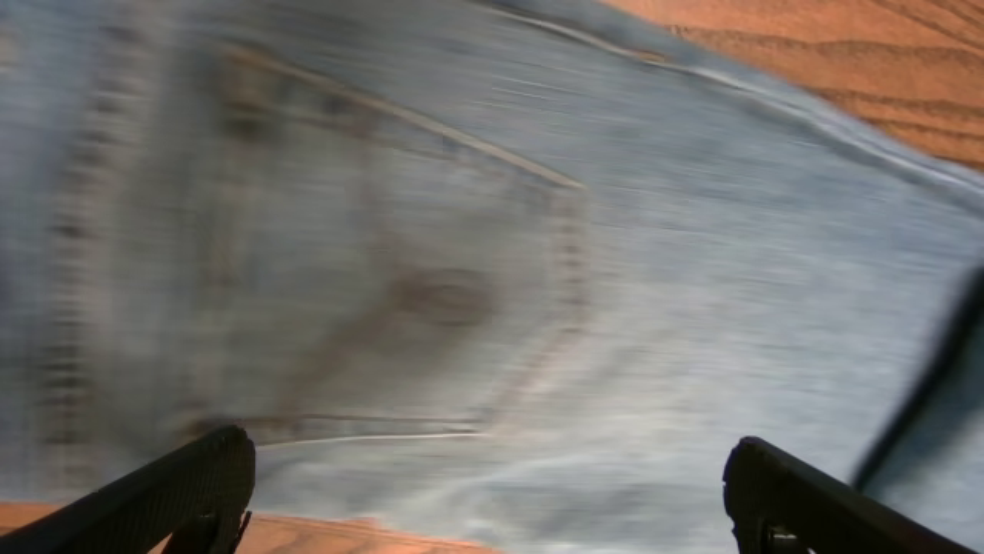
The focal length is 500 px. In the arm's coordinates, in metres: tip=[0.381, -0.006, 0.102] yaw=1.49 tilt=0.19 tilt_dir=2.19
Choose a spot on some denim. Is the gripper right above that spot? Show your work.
Denim: at (463, 239)
Where the gripper would land: (452, 271)
Error right in the picture ≈ 0.004 m
Error up in the picture ≈ 0.013 m
Picture right, in the arm's axes = (cos(yaw), sin(yaw)) = (cos(1.49), sin(1.49)) = (0.081, 0.997)
Picture up, in the arm's axes = (-sin(yaw), cos(yaw)) = (-0.997, 0.081)
Move = error right * picture right + error up * picture up = 0.004 * (0.081, 0.997) + 0.013 * (-0.997, 0.081) = (-0.013, 0.005) m
Target = tip + move = (0.381, -0.006) + (-0.013, 0.005) = (0.368, -0.001) m
Length of the move = sqrt((-0.013)^2 + 0.005^2) = 0.014 m
Lined up (within 0.02 m)? 0.014 < 0.02, so yes
